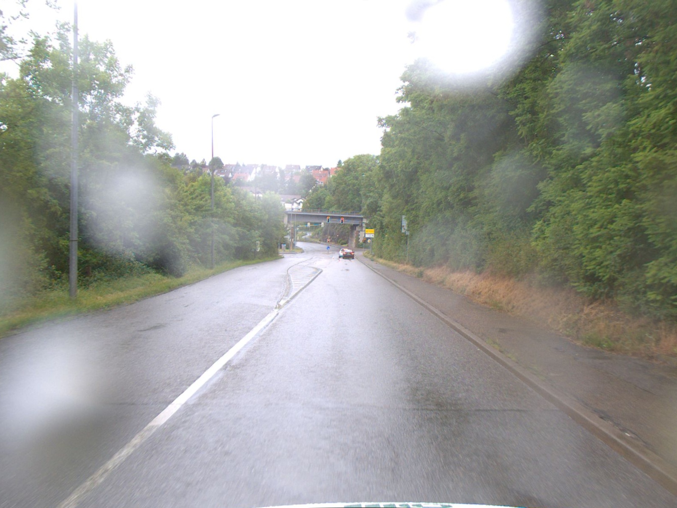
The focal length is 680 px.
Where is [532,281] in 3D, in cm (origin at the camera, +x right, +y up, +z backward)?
(513, -70, -1797)

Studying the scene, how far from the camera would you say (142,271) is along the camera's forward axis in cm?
3049

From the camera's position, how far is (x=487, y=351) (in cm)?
1037

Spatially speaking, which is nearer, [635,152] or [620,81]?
[635,152]

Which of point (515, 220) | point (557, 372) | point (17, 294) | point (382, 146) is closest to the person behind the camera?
point (557, 372)

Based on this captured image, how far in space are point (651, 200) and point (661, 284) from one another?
136 cm

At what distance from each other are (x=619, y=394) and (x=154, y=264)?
101 ft

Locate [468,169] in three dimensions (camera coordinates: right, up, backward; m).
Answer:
(5.91, 3.67, -30.78)

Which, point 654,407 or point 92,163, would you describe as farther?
point 92,163

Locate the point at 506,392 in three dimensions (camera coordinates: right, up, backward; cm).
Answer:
(185, -145, -745)

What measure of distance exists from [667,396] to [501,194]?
1692cm

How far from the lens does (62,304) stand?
16.2 meters

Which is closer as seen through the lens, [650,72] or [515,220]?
[650,72]

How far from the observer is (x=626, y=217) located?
12050 millimetres

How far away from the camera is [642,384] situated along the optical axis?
786 cm

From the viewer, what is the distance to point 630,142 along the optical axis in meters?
12.1

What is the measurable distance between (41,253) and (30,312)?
601 cm

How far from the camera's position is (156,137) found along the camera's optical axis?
2585 centimetres

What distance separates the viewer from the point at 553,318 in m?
14.7

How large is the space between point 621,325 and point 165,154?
18.8 metres

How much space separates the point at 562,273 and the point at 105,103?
53.9ft

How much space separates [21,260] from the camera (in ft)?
60.0

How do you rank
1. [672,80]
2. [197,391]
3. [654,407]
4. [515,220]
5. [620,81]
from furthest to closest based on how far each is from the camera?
[515,220] → [620,81] → [672,80] → [197,391] → [654,407]
